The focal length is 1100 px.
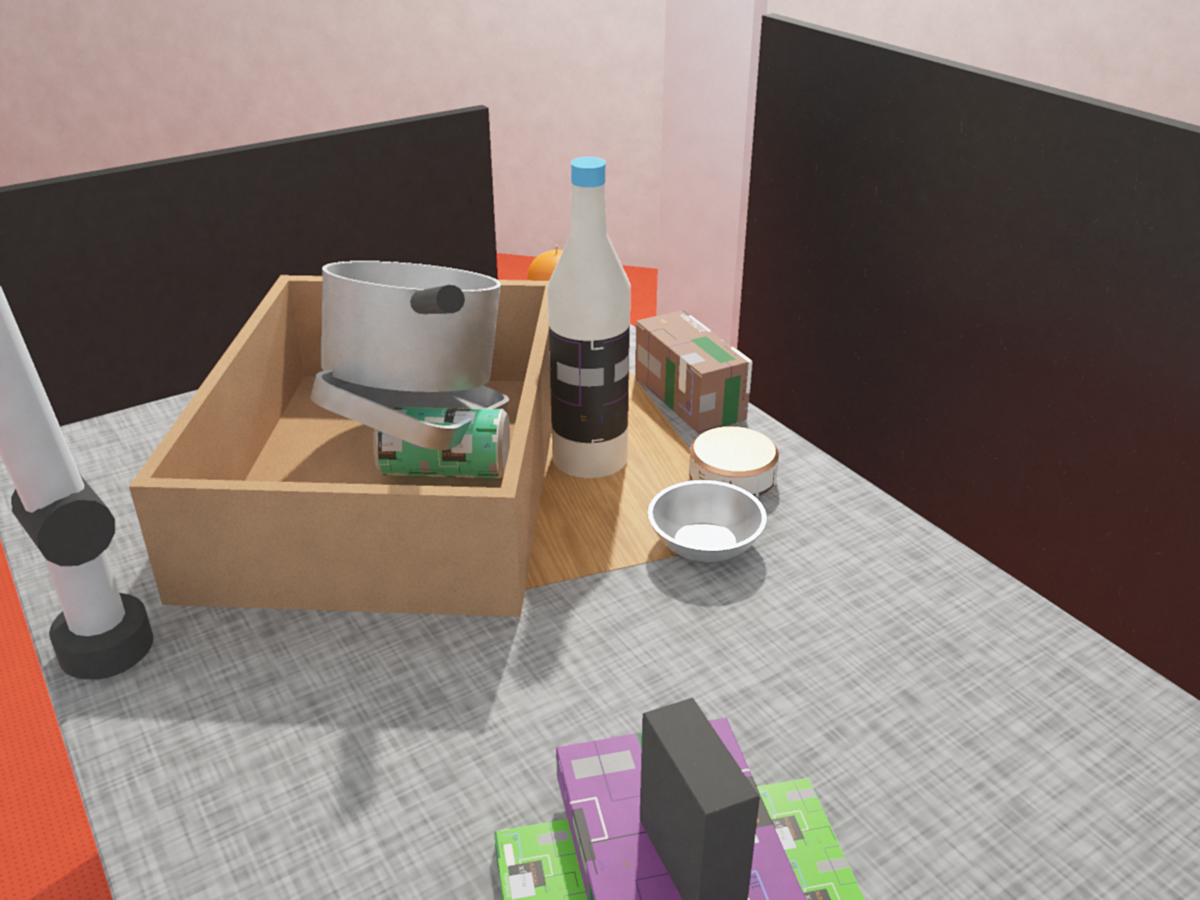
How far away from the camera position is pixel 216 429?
991mm

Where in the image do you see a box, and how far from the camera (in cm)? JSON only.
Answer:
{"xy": [692, 371], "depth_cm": 111.9}

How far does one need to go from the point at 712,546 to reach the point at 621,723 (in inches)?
8.71

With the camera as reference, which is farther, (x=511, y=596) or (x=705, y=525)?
(x=705, y=525)

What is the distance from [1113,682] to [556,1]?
117.53 inches

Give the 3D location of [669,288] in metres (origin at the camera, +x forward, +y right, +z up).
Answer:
(2.708, 0.171, 0.398)

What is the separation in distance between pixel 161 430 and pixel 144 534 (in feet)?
0.99

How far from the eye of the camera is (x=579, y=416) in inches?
40.82

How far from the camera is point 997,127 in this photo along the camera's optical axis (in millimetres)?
1173

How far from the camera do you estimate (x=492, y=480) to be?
3.493 feet

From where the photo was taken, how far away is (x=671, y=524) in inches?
39.14

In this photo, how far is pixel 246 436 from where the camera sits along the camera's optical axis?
106.5 cm

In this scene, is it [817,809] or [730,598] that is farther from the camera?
[730,598]

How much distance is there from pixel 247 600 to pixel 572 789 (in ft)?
1.17

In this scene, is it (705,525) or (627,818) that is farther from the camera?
(705,525)

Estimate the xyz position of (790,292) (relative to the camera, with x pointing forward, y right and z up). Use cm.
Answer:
(154.1, 26.7, 22.1)

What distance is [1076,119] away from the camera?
3.586ft

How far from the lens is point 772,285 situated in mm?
1570
